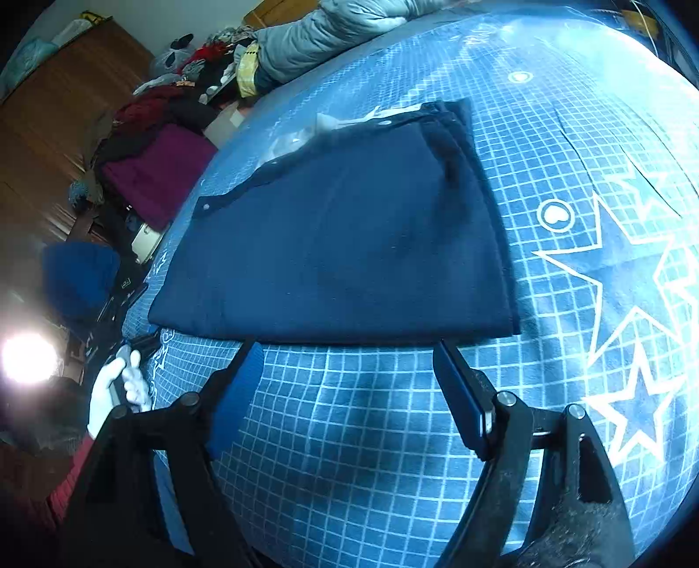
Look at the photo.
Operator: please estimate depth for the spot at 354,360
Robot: 0.227m
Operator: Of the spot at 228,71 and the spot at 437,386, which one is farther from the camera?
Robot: the spot at 228,71
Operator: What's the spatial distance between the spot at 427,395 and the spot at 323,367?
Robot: 0.100m
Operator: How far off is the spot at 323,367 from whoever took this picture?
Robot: 0.240m
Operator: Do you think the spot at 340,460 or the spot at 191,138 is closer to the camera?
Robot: the spot at 340,460
